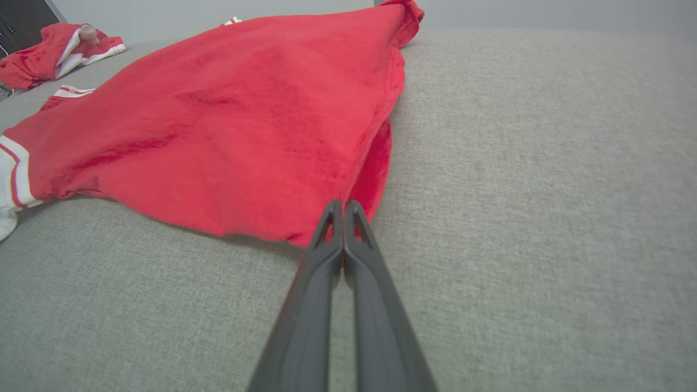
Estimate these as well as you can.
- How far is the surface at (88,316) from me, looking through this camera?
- Approx. 14.2 centimeters.
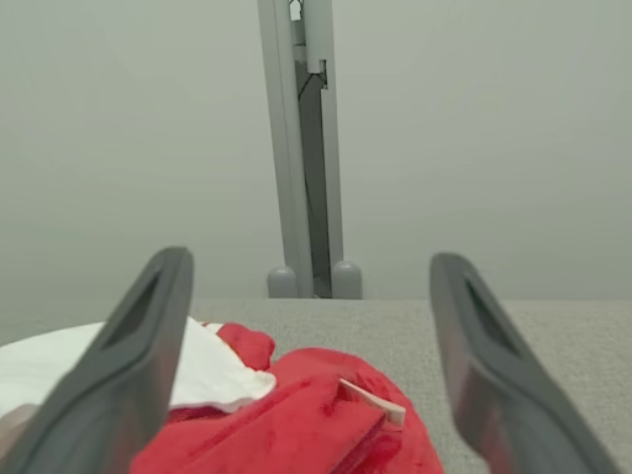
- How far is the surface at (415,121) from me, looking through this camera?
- Approx. 71.8 centimeters.
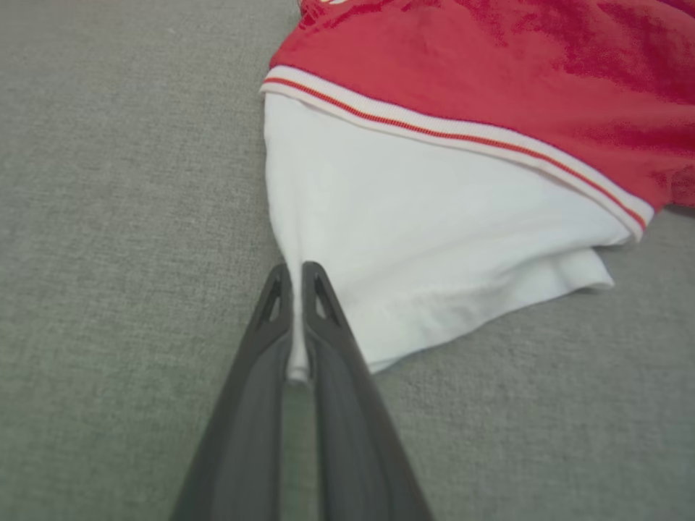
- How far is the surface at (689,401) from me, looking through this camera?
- Approx. 11.9 centimeters.
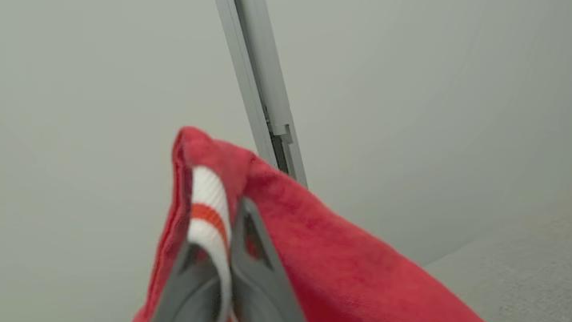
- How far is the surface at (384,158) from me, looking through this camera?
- Approx. 78.8 centimeters.
